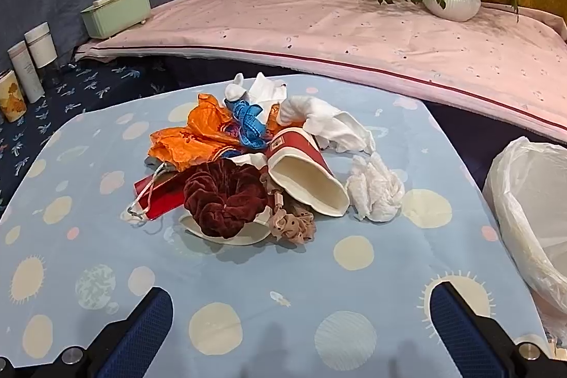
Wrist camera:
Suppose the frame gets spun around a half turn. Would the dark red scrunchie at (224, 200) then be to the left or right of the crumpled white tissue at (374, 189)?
right
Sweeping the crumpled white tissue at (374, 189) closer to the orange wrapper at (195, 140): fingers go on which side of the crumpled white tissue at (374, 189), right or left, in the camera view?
right
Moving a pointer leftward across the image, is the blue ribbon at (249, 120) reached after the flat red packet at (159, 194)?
no
